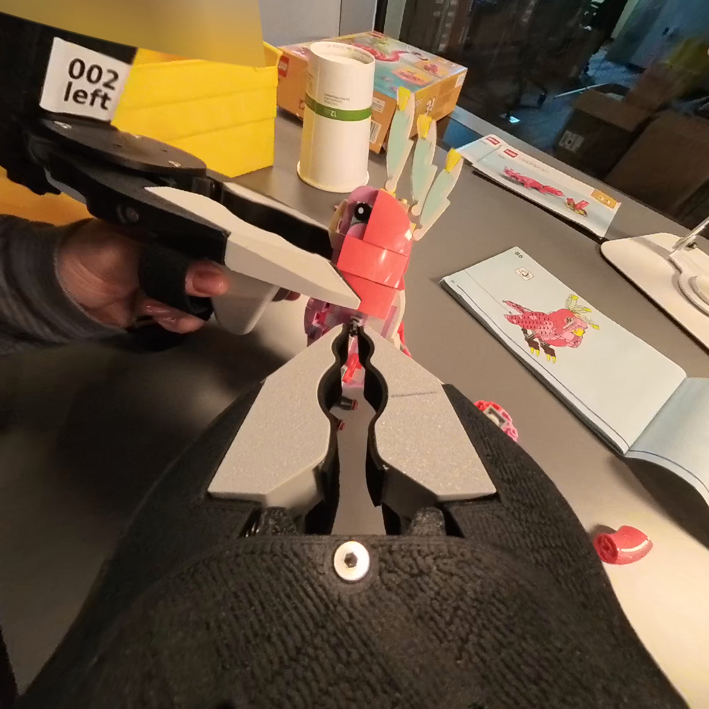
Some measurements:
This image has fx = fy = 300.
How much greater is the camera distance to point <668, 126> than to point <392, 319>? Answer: 166.8cm
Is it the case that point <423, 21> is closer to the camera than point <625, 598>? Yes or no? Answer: no
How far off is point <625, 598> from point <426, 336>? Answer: 19.8cm
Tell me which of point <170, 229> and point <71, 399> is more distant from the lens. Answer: point <71, 399>
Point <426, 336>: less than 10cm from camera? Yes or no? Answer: no
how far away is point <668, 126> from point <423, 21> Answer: 226.2cm
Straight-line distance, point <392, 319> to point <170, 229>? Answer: 10.7cm
